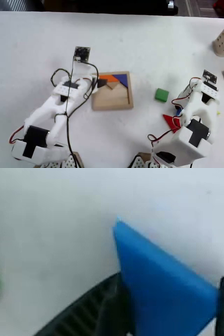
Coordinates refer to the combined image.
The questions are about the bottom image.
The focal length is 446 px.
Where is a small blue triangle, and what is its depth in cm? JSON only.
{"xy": [164, 297], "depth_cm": 11.6}
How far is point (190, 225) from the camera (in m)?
0.12
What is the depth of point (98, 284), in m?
0.12
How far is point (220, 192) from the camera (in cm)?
11.3
